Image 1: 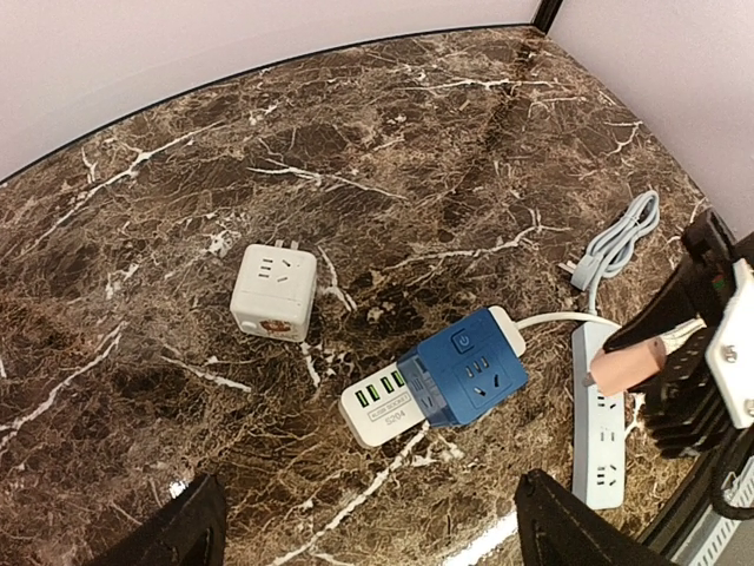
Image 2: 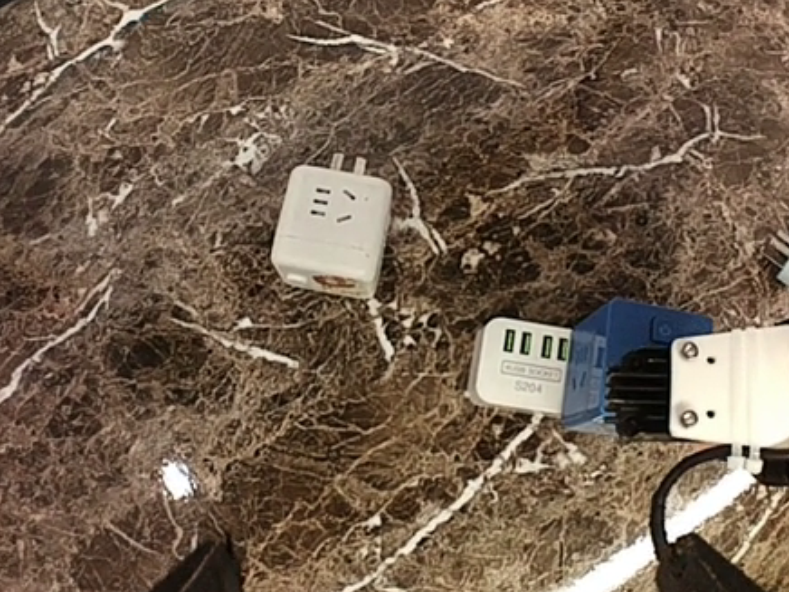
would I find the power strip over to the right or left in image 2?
Right.
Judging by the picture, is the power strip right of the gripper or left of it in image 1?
Right.
